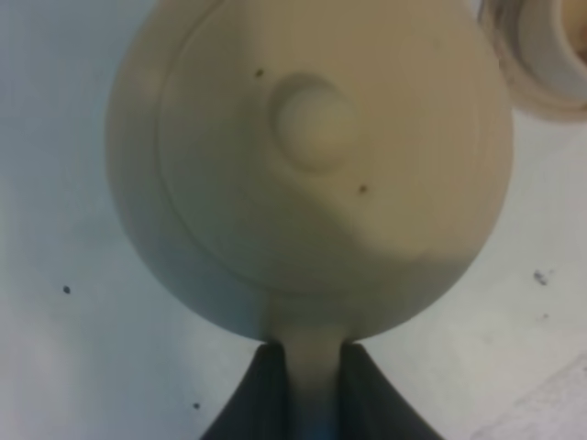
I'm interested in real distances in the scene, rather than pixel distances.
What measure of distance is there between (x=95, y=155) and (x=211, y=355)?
0.338 ft

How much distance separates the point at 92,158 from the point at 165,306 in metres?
0.07

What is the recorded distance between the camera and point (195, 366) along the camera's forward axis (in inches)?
9.91

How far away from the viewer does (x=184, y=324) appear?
0.824 feet

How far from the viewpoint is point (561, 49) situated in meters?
0.20

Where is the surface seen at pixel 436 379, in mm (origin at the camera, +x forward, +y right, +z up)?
(240, 61, -69)

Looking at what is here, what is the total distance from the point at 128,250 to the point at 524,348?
0.577 ft

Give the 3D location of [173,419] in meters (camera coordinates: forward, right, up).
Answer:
(0.254, -0.054, -0.091)

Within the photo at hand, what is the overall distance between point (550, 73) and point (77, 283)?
0.717ft

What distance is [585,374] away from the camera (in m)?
0.23

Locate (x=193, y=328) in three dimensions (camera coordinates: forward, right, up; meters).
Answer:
(0.251, -0.044, -0.050)

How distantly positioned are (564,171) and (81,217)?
0.686 ft

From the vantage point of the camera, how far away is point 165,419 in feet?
0.83

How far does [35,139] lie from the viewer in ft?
0.82

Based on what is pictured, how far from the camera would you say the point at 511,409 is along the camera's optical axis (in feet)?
0.78

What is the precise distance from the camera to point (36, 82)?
249 millimetres

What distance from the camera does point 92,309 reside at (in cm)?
25.5

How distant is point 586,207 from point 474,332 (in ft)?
0.23
